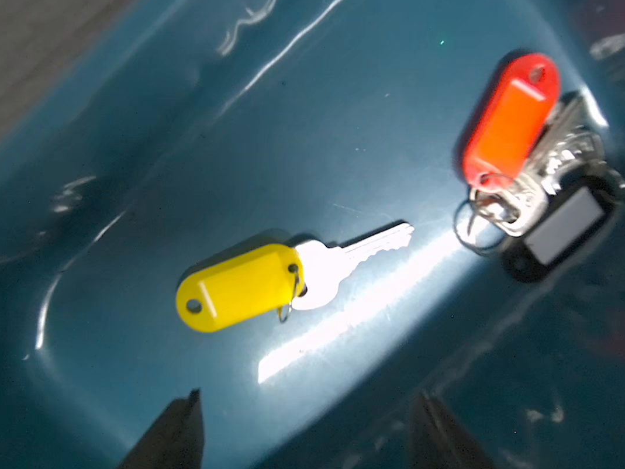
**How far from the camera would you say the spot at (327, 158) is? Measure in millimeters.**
137

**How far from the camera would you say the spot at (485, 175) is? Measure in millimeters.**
144

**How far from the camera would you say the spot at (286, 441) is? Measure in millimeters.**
163

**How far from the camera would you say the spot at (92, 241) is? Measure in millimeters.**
133

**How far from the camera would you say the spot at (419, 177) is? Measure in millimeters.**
143

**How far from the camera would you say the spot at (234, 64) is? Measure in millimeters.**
123

